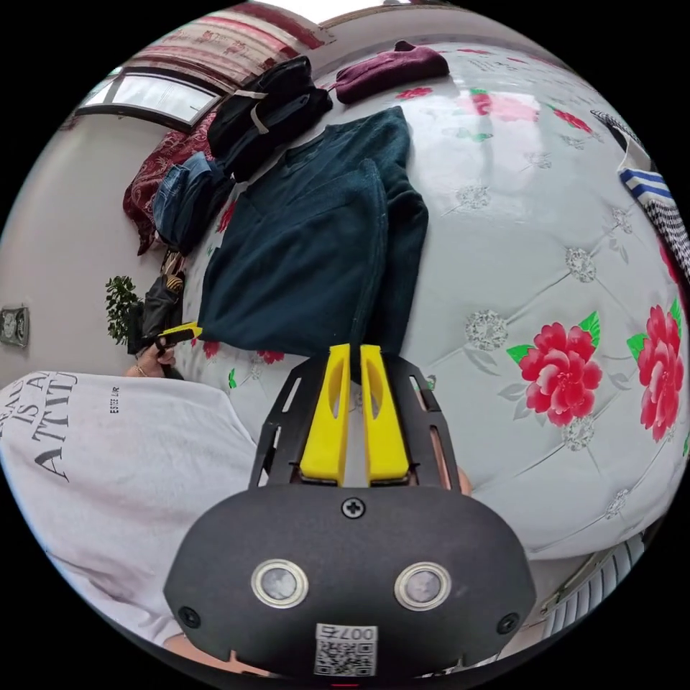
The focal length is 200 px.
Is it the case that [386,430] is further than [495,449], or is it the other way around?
[495,449]

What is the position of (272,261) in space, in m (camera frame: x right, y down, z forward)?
(-0.104, -0.131, 0.271)

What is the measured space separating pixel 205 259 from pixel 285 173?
43.0cm

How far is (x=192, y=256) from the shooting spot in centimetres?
70.6

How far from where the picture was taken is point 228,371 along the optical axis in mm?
349

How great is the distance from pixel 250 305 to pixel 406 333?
0.238 meters

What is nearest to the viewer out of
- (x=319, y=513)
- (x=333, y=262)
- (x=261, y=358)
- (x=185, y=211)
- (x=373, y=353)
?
(x=319, y=513)

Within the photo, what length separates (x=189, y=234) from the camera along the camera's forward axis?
609 millimetres

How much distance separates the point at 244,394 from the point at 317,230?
0.274 meters

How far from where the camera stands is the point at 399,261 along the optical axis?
172 mm

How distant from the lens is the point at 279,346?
24.9cm

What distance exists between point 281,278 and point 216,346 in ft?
0.849

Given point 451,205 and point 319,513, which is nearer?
point 319,513

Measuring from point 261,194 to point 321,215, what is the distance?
286mm

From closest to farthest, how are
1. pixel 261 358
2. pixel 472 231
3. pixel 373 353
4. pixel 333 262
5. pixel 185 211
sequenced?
pixel 373 353 → pixel 472 231 → pixel 333 262 → pixel 261 358 → pixel 185 211

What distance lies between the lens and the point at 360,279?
19.4 centimetres

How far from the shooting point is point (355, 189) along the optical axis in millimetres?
204

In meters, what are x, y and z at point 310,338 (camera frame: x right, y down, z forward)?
(-0.035, -0.014, 0.220)

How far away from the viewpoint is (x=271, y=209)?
0.322 metres

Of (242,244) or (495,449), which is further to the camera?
(242,244)

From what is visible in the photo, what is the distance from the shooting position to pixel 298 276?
0.241m

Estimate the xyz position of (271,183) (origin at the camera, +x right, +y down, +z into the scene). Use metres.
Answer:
(-0.164, -0.382, 0.351)

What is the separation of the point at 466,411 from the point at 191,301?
821 mm
